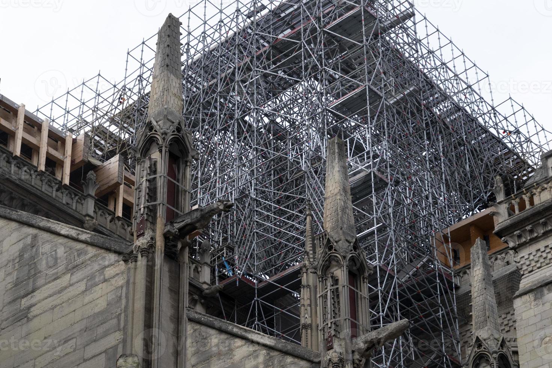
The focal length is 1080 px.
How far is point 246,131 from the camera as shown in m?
38.2

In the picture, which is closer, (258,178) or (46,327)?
(46,327)

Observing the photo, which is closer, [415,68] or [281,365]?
[281,365]

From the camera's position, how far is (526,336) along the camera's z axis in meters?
23.1

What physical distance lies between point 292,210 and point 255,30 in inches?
289

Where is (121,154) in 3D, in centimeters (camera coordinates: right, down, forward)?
(-567, -108, 3959)

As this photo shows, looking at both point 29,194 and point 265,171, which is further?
point 265,171

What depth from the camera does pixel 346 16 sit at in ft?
125

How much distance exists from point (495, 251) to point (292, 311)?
6448mm

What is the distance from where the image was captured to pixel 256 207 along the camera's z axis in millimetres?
35625

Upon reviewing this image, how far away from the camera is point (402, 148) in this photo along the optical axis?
3644 centimetres

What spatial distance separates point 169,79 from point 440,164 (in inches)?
952

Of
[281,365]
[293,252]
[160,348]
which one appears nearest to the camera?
[160,348]

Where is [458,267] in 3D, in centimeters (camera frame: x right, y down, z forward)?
(590, 270, 3484)

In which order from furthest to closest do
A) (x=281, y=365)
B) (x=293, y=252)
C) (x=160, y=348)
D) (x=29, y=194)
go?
(x=293, y=252) > (x=29, y=194) > (x=281, y=365) > (x=160, y=348)

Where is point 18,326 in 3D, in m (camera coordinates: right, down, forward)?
(-3.57, 1.97, 14.89)

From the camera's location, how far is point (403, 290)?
33.4 m

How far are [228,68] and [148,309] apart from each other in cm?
2759

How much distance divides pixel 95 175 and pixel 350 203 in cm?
1466

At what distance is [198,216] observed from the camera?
1352 cm

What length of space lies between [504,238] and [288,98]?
15.1 metres

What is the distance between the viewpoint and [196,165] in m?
37.8

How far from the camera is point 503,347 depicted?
19359mm
